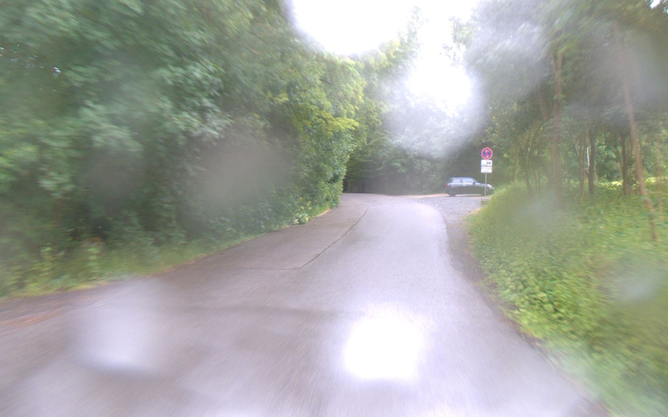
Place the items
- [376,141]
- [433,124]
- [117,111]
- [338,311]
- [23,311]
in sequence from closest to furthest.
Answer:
[338,311]
[23,311]
[117,111]
[433,124]
[376,141]

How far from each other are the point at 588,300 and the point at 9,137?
8412 mm

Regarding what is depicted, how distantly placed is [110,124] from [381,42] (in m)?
21.8

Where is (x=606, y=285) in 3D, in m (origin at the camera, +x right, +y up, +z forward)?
(3.46, -0.94, 8.95)

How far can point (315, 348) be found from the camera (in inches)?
283

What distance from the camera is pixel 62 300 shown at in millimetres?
10640

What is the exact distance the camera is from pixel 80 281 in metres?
12.0

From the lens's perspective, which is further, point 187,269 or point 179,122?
point 187,269

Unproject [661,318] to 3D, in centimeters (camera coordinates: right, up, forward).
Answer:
(345, -111, 738)

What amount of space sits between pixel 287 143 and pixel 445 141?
45293mm

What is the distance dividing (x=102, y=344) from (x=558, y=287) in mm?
6382

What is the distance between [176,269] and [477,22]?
8.48 metres

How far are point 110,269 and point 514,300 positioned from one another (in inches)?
270

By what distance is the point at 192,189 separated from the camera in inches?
643

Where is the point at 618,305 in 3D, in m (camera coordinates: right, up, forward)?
(3.33, -1.08, 8.23)

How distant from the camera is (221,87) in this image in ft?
48.9

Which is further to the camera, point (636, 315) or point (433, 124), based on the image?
point (433, 124)

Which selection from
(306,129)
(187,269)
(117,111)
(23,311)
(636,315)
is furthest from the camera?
(306,129)

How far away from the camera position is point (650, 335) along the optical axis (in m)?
7.39

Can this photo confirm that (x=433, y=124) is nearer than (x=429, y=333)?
No

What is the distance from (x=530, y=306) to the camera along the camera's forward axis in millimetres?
11084

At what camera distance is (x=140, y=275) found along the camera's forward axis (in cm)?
1260

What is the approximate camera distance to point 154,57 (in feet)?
40.9
